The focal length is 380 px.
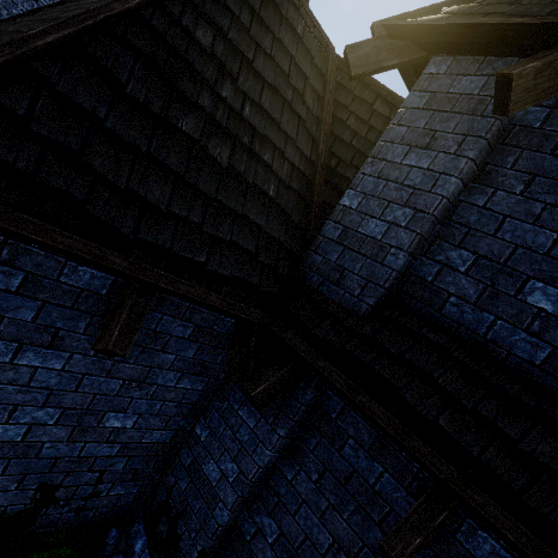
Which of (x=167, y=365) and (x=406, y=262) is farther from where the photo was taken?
(x=167, y=365)

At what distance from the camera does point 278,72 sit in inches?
163

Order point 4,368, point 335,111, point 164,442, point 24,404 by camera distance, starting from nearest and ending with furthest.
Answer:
point 4,368, point 24,404, point 164,442, point 335,111

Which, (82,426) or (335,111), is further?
(335,111)

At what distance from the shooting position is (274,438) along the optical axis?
3.54 m

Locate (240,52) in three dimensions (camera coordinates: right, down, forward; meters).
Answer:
(-0.37, -2.10, 3.67)

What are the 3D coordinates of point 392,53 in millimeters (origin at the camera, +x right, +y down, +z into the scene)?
(1106, -2214, 3961)

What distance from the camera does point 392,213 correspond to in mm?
3602

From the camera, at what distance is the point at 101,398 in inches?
135

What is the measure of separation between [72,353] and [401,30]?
4.18 meters

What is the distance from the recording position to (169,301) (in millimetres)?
3445

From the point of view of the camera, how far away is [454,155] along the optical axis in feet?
11.3

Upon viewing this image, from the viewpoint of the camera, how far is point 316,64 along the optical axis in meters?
4.83

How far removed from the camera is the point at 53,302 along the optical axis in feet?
9.17

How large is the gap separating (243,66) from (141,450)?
13.4 ft

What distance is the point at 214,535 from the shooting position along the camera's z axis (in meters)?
3.61

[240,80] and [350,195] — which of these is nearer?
[240,80]

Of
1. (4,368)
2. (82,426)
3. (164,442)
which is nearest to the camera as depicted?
(4,368)

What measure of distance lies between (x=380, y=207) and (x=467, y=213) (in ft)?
2.42

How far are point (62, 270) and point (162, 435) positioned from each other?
2.34 metres

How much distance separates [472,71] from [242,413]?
386 centimetres

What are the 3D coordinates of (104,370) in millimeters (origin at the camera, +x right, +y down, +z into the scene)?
(-1570, 828, 3334)

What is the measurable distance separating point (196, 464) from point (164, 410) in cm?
68
